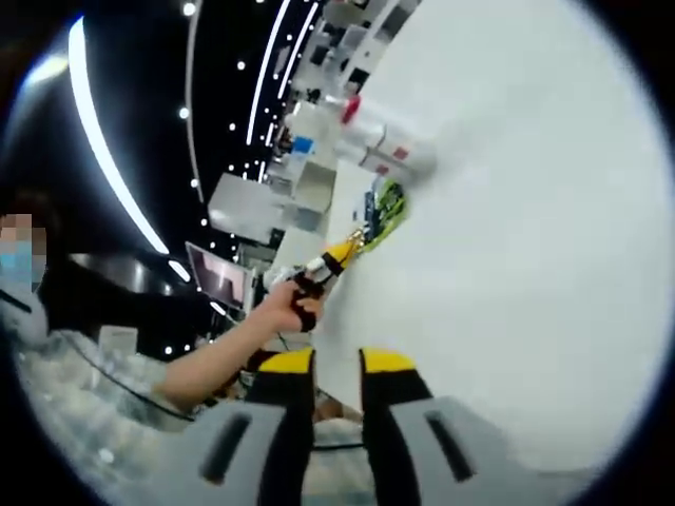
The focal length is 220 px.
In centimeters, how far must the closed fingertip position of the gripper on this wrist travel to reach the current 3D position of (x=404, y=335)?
12.5

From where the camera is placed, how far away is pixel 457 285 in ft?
0.587

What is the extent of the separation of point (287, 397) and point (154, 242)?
3271mm

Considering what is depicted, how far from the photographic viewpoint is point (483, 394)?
0.368 ft

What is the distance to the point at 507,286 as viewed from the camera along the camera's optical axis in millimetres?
128

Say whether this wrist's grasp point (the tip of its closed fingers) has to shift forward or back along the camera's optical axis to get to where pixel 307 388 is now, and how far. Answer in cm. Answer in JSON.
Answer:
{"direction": "back", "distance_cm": 5.2}

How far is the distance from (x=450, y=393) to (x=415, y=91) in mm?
489

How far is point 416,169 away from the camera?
0.825 feet

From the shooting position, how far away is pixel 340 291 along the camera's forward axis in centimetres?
44.9

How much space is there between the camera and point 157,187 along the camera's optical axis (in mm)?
2420

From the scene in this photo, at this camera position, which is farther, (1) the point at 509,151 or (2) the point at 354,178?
(2) the point at 354,178

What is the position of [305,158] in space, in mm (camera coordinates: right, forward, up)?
(-473, 2965, 1341)

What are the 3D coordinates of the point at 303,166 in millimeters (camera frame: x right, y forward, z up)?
(-525, 3124, 1289)

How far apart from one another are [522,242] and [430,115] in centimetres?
25.7

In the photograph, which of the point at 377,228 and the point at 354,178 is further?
the point at 354,178

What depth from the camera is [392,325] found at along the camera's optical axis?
0.836 ft

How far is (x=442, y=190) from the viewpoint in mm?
229

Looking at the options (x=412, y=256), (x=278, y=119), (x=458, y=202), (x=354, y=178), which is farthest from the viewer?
(x=278, y=119)

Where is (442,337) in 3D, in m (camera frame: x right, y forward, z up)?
(0.096, 0.177, -0.080)

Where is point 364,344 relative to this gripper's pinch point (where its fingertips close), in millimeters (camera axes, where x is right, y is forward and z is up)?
(27, 176, -81)

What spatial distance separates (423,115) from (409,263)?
0.248 m

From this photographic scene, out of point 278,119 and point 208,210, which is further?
point 278,119

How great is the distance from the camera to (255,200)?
173.41 inches

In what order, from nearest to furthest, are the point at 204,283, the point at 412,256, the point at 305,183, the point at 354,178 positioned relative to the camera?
the point at 412,256, the point at 354,178, the point at 204,283, the point at 305,183

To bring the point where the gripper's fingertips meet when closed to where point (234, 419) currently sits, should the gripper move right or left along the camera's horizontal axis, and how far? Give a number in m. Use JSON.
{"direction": "left", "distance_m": 0.043}

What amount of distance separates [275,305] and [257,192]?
4637 mm

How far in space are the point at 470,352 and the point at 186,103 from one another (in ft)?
11.100
